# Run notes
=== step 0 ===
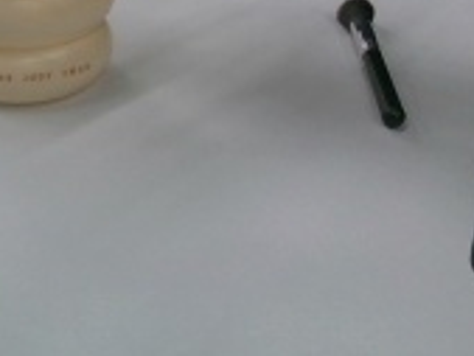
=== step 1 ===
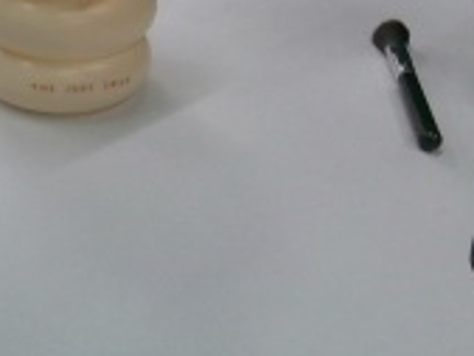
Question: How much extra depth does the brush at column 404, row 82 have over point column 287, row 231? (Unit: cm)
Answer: Approx. 11.9cm

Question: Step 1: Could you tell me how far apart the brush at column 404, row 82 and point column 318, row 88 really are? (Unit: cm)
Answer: Approx. 5.2cm

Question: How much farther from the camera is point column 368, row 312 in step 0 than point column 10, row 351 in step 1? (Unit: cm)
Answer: 4.1cm

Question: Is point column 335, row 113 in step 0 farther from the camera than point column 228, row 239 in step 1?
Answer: Yes

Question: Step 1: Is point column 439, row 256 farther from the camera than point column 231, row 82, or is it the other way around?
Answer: Point column 231, row 82

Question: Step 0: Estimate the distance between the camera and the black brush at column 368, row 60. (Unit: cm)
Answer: Approx. 38.5cm

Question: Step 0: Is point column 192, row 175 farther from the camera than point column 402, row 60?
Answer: No

